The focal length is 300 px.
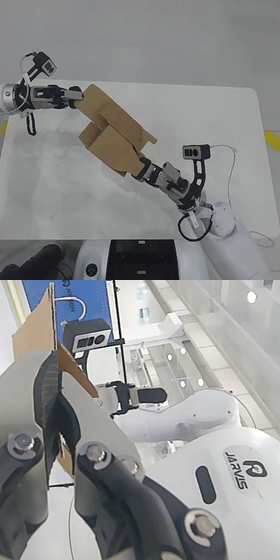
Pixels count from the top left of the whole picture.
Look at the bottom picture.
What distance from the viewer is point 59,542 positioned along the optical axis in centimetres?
57.3

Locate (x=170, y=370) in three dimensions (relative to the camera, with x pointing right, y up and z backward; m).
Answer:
(0.680, 1.102, -6.926)

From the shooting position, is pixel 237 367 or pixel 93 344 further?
pixel 237 367

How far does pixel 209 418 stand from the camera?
2.277 feet

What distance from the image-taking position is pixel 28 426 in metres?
0.093

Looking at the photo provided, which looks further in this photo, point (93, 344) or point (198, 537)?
point (93, 344)

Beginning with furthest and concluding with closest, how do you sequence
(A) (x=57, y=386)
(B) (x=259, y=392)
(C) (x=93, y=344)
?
(B) (x=259, y=392)
(C) (x=93, y=344)
(A) (x=57, y=386)

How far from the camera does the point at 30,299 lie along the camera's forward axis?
10.229 feet

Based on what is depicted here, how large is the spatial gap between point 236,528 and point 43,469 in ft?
1.491

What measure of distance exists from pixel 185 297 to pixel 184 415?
744.2 cm

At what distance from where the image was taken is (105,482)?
85mm

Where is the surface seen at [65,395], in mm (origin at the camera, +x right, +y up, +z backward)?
(-28, 9, -114)

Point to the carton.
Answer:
[32, 331]

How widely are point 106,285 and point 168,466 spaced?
3042 mm

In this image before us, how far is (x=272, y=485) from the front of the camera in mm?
518

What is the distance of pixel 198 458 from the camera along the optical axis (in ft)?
1.932

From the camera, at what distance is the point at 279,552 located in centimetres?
47.7

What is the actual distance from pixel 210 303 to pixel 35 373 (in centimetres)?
743.7
